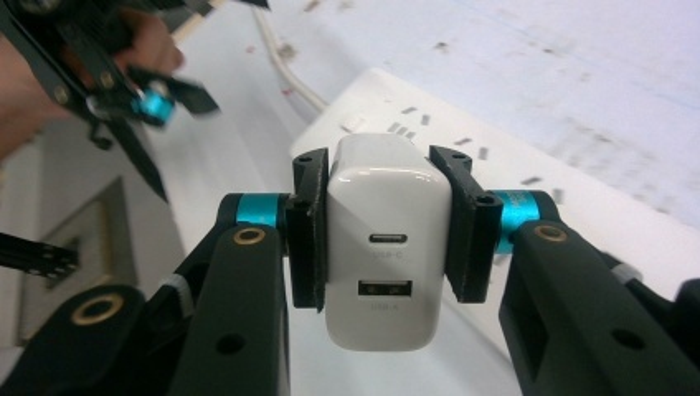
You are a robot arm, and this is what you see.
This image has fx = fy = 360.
**Question:** which one is more distant the spot at [646, 37] or the white charger at [388, 248]
**Answer:** the spot at [646, 37]

**Question:** which one is more distant the spot at [309, 40] or the spot at [397, 287]
**Answer:** the spot at [309, 40]

**Question:** which one is more distant the spot at [474, 60] or the spot at [557, 241]
**Answer:** the spot at [474, 60]

**Question:** which one is more distant the spot at [291, 240] or the spot at [520, 70]
**Answer:** the spot at [520, 70]

